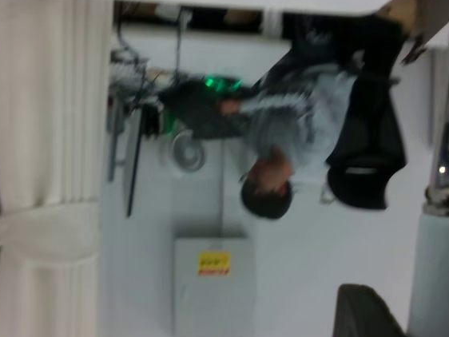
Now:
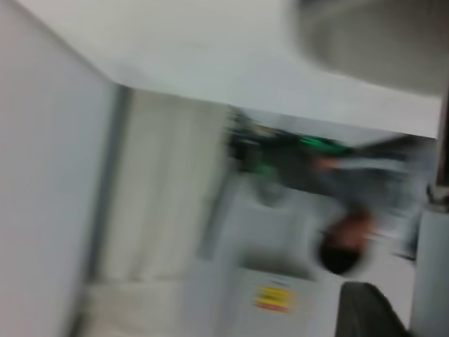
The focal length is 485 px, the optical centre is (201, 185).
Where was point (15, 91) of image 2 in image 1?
out of view
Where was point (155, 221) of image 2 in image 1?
[52, 138]
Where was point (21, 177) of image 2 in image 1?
out of view
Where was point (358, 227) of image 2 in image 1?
[276, 170]
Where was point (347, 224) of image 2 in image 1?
[265, 169]
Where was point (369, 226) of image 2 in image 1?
[286, 166]
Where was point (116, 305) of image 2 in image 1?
[25, 235]
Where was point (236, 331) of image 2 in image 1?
[180, 304]
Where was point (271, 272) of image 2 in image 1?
[205, 239]
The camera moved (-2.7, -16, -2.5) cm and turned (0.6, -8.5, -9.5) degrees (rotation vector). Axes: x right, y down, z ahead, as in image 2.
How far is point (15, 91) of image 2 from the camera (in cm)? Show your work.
Same point in image 1: out of view, so can't triangulate
Estimated depth ~ 48.1 cm
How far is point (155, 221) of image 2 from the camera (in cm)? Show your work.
Same point in image 1: (52, 138)
Lens distortion: small
Corrected for the turn = (52, 138) rotated by (-0.6, 8.5, 9.5) degrees = (137, 127)
Shift in y = 127 - 221 = -94 px
Pixels from centre = 127 - 185 = -58 px
Depth = (focal length * move down - pixels from centre * move ahead) / shift = (485 * (-16) - (-58) * (-2.5)) / (-94) = (-7760 - 145) / (-94) = -7905 / (-94) = 84.1 cm
